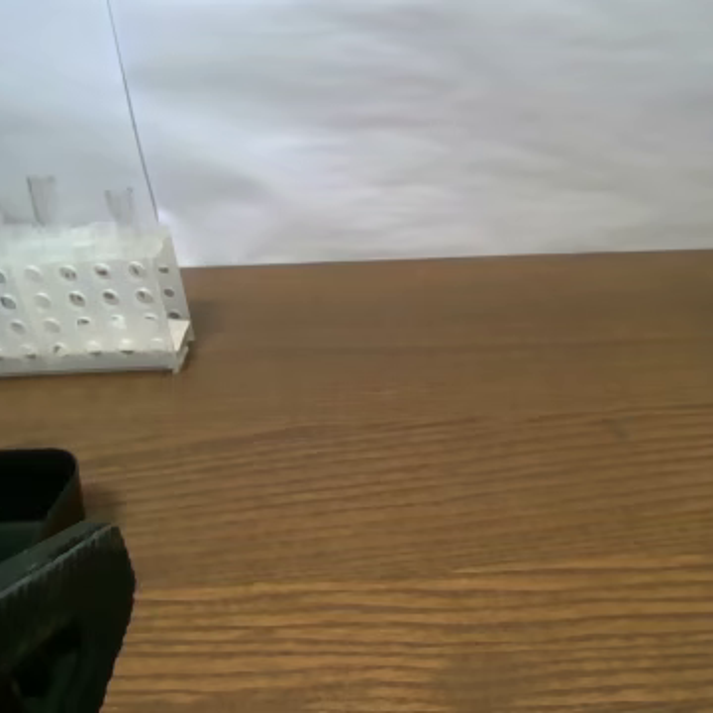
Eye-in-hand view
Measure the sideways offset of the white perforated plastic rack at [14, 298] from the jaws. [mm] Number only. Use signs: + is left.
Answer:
298
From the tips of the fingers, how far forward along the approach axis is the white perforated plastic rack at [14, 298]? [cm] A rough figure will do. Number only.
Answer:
29
